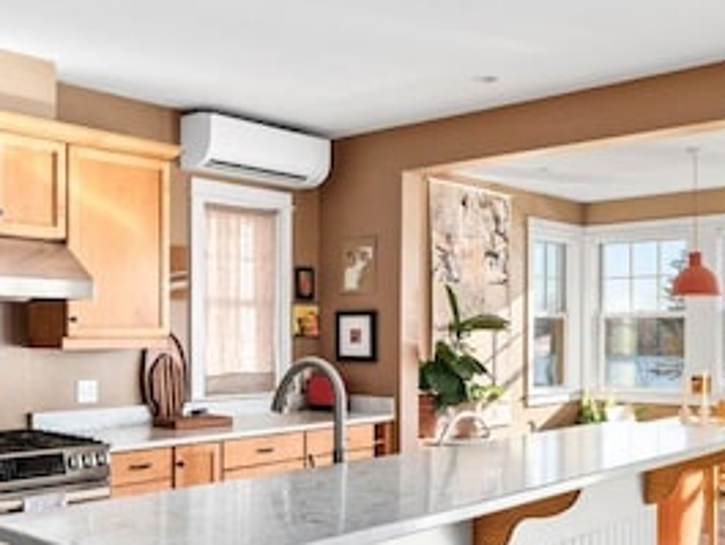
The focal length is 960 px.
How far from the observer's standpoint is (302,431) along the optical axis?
4.85 metres

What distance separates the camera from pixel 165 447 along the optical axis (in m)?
4.13

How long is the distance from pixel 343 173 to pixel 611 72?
1.89 metres

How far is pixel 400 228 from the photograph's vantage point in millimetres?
5617

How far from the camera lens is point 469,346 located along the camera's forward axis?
21.6 feet

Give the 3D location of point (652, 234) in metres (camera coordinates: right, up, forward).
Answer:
(2.30, 0.29, 7.91)

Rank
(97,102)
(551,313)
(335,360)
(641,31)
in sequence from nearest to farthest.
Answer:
(641,31) < (97,102) < (335,360) < (551,313)

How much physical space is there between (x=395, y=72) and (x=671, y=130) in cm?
130

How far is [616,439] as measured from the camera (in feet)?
9.54

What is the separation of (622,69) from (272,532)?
11.5 ft

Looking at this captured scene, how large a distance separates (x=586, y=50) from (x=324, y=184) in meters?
2.20

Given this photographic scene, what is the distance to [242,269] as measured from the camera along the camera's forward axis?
553cm

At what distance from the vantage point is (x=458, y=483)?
6.64ft

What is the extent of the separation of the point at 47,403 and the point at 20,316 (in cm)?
43

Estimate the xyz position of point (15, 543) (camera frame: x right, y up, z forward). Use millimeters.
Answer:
(-558, -435, 1472)

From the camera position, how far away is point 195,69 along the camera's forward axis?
172 inches

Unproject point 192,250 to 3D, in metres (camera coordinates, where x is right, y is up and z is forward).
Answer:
(-0.93, 0.12, 5.14)

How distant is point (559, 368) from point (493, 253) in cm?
148

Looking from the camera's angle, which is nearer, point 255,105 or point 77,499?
point 77,499

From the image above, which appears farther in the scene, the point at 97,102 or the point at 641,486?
the point at 97,102

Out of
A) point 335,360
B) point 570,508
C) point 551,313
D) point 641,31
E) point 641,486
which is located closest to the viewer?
point 570,508

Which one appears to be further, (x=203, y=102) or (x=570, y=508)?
(x=203, y=102)

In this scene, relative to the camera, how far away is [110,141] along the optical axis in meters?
4.26
